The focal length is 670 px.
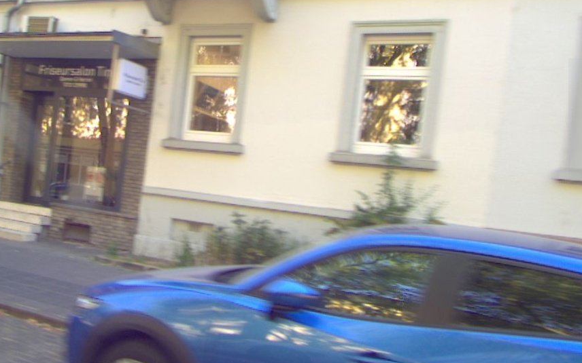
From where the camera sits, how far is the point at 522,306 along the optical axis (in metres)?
3.42

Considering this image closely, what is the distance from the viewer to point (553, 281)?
11.0 ft

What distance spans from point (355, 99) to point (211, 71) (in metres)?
2.51

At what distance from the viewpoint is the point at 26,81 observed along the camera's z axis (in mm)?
12386

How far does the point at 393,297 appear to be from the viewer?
4.92 m

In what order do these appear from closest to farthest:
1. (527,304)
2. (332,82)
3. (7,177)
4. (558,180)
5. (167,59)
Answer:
(527,304), (558,180), (332,82), (167,59), (7,177)

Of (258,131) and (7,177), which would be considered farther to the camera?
(7,177)

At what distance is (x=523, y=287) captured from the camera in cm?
333

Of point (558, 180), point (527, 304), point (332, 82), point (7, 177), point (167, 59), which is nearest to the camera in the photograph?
point (527, 304)

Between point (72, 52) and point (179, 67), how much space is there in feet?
6.26

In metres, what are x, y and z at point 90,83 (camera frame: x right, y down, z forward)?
(-3.65, -1.73, 11.87)

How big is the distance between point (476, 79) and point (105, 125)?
9.02 m

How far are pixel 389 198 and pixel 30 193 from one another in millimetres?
7072

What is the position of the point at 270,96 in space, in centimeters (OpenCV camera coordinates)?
(-35, -128, 1065)

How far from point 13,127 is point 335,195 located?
21.3 feet

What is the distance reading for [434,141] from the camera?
9.79m

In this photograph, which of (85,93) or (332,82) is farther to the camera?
(85,93)

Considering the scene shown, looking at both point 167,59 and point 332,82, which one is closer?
point 332,82

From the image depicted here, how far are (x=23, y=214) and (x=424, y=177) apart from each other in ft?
23.6

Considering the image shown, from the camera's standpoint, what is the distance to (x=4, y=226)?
11537 mm

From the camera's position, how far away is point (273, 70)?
10.7 m

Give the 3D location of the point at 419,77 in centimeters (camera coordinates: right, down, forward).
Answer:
(175, -142, 1012)

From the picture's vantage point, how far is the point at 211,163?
11.0m
